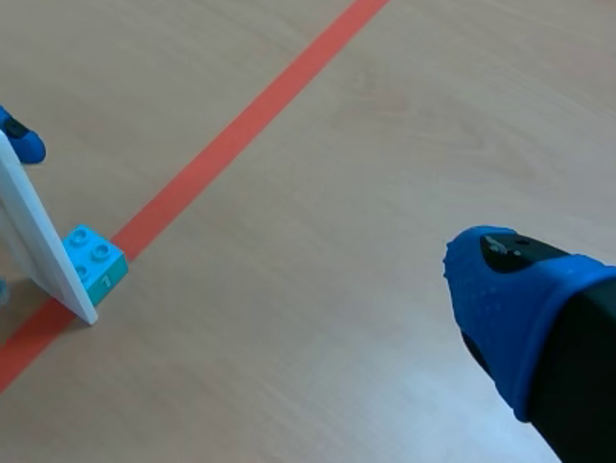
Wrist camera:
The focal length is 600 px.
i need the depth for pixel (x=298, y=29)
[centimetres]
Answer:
It's 43.9cm away.
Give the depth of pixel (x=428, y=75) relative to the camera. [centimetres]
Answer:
It's 42.1cm away.
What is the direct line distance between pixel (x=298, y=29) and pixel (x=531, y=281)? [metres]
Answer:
Close to 0.383m.
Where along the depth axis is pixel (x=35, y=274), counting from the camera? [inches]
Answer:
Pixel (x=35, y=274) sits about 12.0in away.
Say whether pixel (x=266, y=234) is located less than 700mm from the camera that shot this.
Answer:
yep
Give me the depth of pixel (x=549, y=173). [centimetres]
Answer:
38.3cm from the camera.
